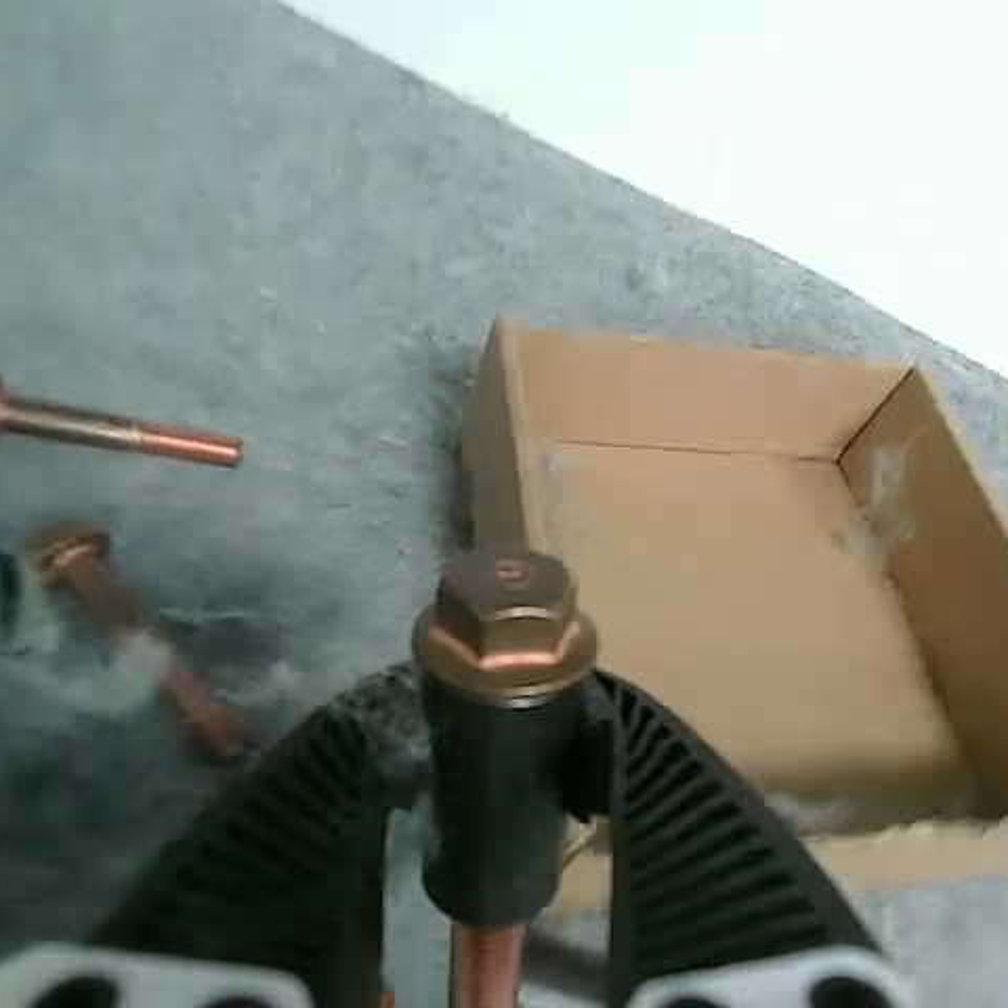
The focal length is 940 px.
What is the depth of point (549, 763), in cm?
11.2
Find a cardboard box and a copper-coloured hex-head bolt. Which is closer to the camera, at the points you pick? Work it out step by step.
Cardboard box: pixel (778, 530), depth ≈ 32.9 cm
Copper-coloured hex-head bolt: pixel (70, 551), depth ≈ 23.4 cm
Comparison: 23.4 < 32.9
Closer to the camera: copper-coloured hex-head bolt
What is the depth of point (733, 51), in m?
0.398
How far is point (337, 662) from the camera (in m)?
0.250
